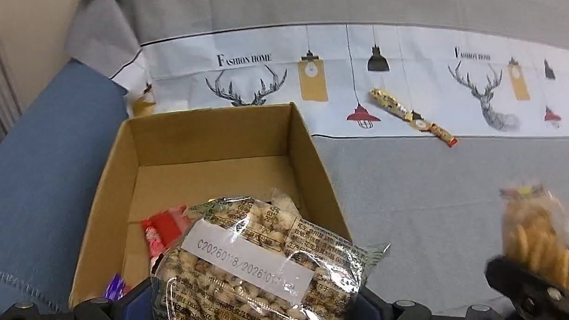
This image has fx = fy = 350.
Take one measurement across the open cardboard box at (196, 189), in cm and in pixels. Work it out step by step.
Physical size ≈ 29.7 cm
Edge pixels: (89, 215), (320, 160)
Size in the image = √((320 − 89)² + (215 − 160)²) = 237 px
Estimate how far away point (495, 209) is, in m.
0.51
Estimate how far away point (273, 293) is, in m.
0.12
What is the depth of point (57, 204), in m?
0.39
